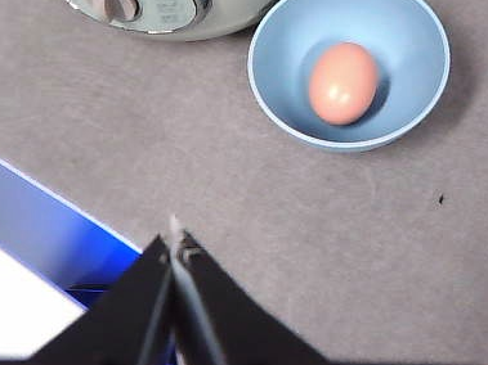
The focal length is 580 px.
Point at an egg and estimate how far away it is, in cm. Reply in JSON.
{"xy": [343, 80], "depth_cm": 37.5}
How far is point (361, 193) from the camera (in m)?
0.384
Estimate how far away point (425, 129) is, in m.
0.390
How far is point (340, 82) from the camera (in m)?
0.375
